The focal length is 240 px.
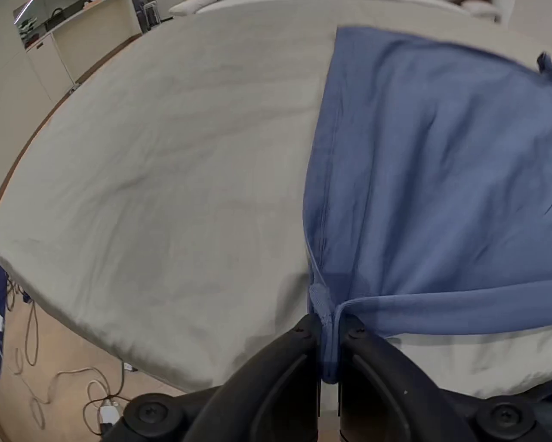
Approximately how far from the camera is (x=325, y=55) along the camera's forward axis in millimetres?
303

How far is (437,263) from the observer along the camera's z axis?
146mm

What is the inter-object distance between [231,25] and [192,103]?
40.5 centimetres

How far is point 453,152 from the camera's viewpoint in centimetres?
18.3

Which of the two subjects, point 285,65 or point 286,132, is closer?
point 286,132

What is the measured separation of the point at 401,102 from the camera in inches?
8.56

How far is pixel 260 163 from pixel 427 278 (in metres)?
0.16

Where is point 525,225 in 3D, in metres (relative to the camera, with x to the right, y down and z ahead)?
(0.224, 0.007, 0.141)

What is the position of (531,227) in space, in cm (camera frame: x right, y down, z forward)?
(23.3, 0.9, 13.8)

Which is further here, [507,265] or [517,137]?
[517,137]

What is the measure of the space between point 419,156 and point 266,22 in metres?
0.52

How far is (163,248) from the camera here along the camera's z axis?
0.646 feet

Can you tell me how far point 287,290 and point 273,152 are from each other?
0.397 feet

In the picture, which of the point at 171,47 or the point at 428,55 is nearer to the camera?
the point at 428,55

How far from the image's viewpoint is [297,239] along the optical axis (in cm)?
17.8

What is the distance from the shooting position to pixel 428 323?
0.438 feet

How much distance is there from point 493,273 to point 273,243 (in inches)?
6.95

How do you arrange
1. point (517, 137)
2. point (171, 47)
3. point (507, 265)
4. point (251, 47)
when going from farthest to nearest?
point (171, 47) → point (251, 47) → point (517, 137) → point (507, 265)

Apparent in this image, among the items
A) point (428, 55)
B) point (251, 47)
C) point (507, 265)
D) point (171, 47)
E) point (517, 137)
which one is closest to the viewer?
point (507, 265)

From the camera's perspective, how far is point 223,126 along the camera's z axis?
247mm

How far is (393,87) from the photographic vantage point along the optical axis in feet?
0.77

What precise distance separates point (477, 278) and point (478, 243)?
0.095 feet

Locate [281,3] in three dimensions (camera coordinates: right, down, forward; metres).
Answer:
(-0.030, -0.731, 0.614)
